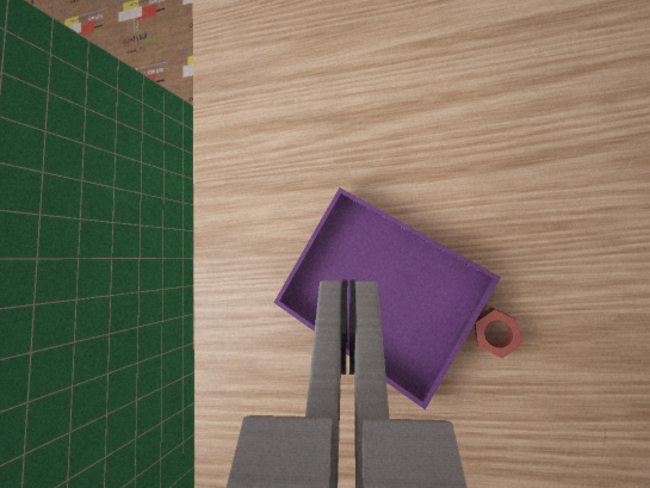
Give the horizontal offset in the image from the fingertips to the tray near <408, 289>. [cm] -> Right by 3.2 cm
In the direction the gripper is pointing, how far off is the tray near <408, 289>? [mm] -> Around 64 mm
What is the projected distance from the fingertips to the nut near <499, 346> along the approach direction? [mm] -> Around 37 mm
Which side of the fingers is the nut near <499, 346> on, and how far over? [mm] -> Right by 73 mm
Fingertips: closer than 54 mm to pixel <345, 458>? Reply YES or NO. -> NO
